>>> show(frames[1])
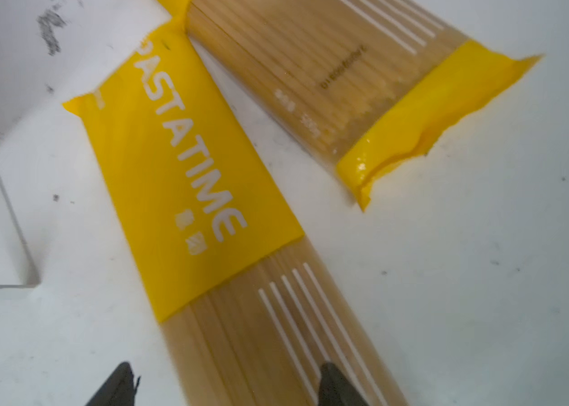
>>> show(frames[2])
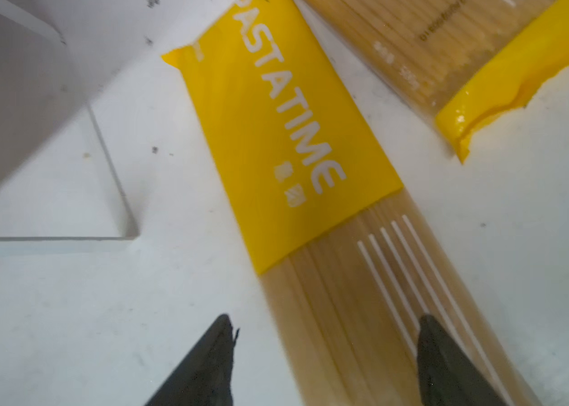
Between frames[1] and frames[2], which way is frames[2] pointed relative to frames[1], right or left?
Left.
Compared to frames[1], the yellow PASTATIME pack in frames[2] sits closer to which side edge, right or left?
Right.
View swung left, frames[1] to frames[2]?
Yes.
